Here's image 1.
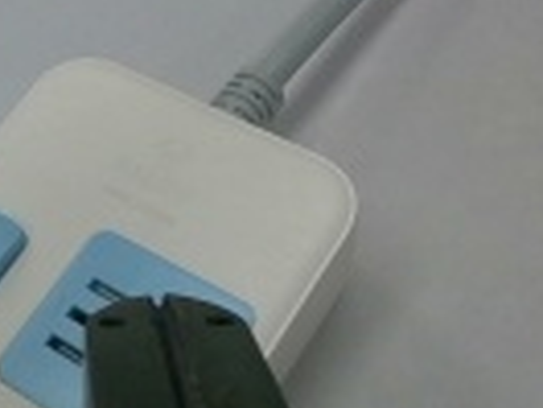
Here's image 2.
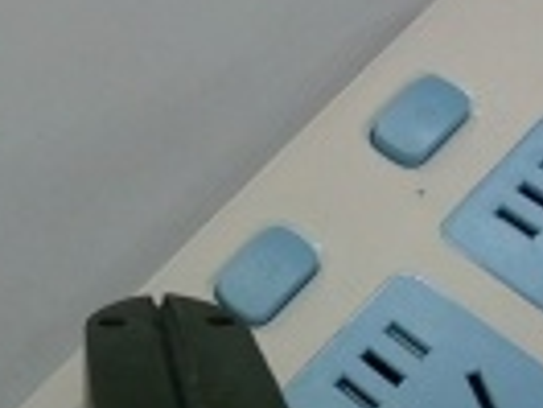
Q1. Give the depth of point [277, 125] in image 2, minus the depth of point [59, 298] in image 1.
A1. 59mm

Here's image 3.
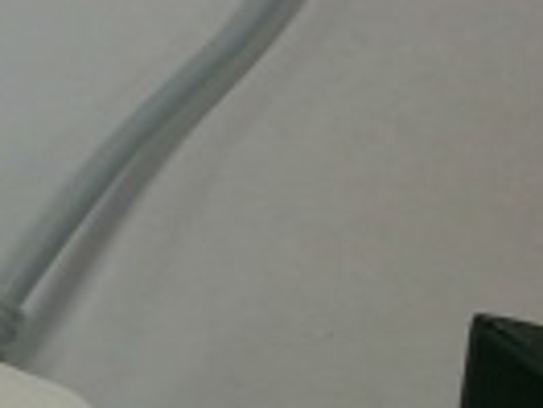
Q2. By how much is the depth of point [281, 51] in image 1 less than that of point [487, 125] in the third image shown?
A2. 42mm

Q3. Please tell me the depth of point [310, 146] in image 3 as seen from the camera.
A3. ~233mm

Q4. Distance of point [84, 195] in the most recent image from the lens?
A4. ~206mm

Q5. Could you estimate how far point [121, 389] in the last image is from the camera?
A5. ~183mm

